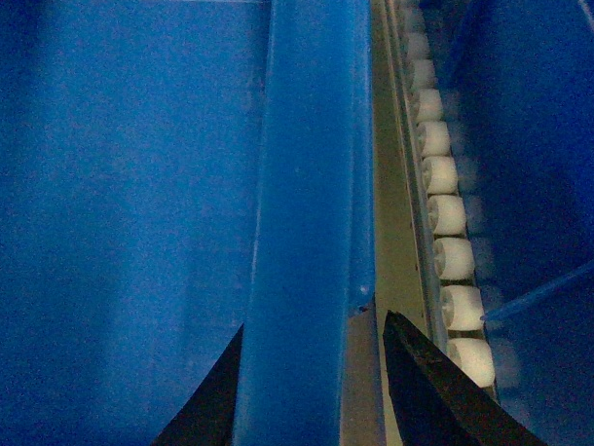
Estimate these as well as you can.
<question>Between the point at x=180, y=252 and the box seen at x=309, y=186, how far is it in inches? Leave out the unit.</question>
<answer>6.5</answer>
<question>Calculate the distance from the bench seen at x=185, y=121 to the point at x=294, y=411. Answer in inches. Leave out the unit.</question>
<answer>not in view</answer>
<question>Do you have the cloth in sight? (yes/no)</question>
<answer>no</answer>
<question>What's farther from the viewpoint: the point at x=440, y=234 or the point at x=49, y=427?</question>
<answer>point at x=440, y=234</answer>
